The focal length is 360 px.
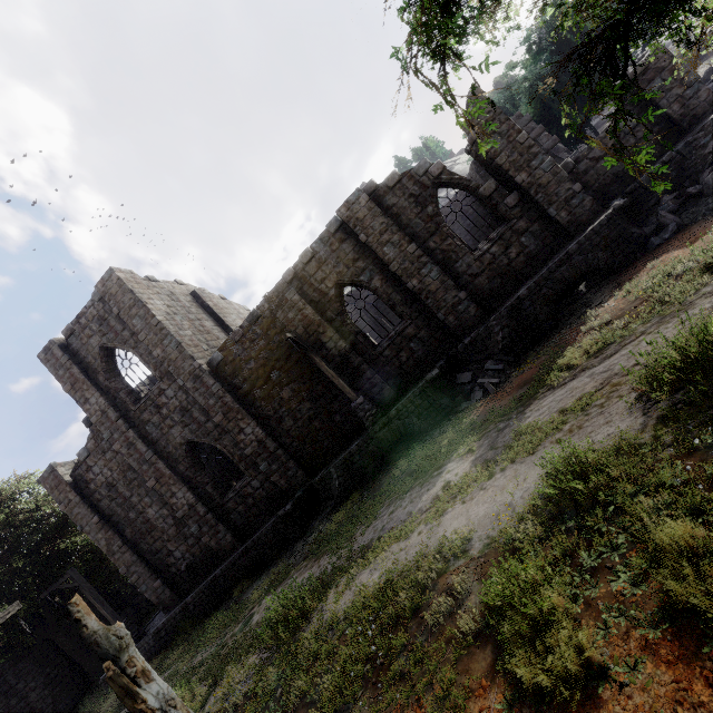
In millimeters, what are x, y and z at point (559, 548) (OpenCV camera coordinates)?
(2555, 2415, 4480)

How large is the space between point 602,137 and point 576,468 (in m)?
13.3

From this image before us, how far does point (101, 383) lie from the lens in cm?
1681

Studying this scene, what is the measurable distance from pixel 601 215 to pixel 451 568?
12575 mm

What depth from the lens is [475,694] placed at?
3879 millimetres

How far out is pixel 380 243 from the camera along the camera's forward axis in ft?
45.5

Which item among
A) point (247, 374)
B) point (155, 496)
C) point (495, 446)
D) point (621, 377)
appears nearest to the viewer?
point (621, 377)

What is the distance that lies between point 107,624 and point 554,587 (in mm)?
33782

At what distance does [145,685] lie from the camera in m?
5.85

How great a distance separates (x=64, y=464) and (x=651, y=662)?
2289cm

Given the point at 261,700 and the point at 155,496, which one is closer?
the point at 261,700

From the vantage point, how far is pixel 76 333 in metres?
16.8

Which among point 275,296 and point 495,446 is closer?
point 495,446

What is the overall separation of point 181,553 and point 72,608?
13.0 meters

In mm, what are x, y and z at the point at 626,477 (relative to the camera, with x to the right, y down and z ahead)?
(3558, 1592, 4695)

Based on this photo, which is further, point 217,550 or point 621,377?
point 217,550

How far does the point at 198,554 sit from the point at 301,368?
1052cm

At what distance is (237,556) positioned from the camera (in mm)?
14523

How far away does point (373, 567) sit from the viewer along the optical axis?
24.6 feet

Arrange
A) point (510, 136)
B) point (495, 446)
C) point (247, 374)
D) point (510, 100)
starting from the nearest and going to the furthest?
point (495, 446) < point (510, 136) < point (247, 374) < point (510, 100)

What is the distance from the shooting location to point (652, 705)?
110 inches

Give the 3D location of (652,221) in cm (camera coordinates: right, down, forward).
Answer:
(944, -432, 1138)

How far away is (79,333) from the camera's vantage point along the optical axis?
54.9 ft
